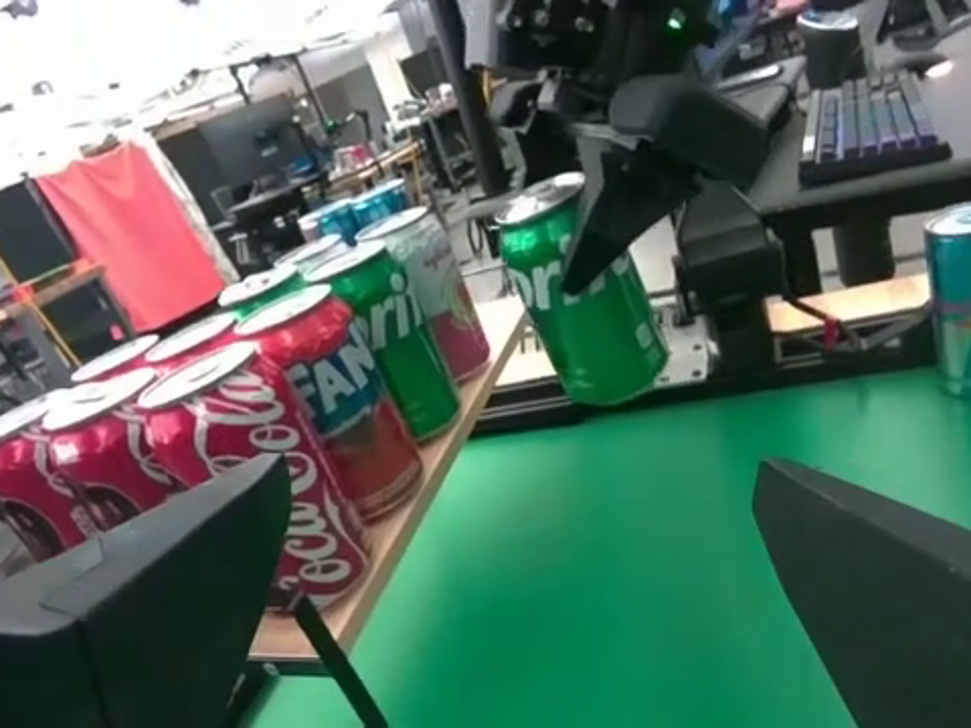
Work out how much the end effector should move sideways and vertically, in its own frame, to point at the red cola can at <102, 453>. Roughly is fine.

To line the gripper up with the red cola can at <102, 453> in its own frame, it should move 17 cm left and 8 cm down.

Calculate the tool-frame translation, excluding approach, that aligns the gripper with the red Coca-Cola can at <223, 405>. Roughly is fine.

The gripper should go 11 cm left and 5 cm down.

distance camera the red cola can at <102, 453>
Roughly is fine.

29 cm or so.

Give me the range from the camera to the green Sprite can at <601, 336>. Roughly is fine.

I'd estimate 35 cm.

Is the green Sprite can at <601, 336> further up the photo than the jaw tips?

Yes.

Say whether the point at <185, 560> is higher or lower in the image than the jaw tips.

In the image, the point at <185, 560> appears lower than the jaw tips.

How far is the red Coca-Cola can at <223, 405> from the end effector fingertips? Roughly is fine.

19 cm in a straight line.

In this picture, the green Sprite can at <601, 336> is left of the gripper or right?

Pretty sure it's right.

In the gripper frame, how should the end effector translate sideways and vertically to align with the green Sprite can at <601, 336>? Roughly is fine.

The alignment correction needed for the green Sprite can at <601, 336> in the gripper frame is 6 cm right and 5 cm down.

